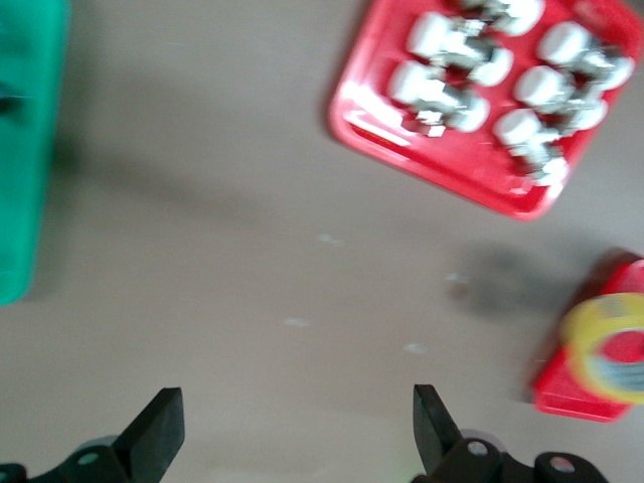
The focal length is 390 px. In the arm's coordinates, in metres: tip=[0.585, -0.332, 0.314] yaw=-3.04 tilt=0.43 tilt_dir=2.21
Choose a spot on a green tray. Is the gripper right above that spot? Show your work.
Green tray: at (32, 24)
Spot straight below the gripper: (250, 182)
Gap right in the picture ≈ -0.171 m
Gap up in the picture ≈ 0.158 m
Picture right, in the arm's axes = (cos(yaw), sin(yaw)) = (cos(-3.04), sin(-3.04)) = (-0.995, -0.101)
Picture up, in the arm's axes = (-sin(yaw), cos(yaw)) = (0.101, -0.995)
Move = gap right * picture right + gap up * picture up = -0.171 * (-0.995, -0.101) + 0.158 * (0.101, -0.995) = (0.186, -0.140) m
New position = tip + move = (0.585, -0.332) + (0.186, -0.140) = (0.771, -0.472) m
Distance to move = sqrt(0.186^2 + (-0.140)^2) = 0.233 m
Lined up (within 0.02 m)? 0.233 >= 0.02, so no
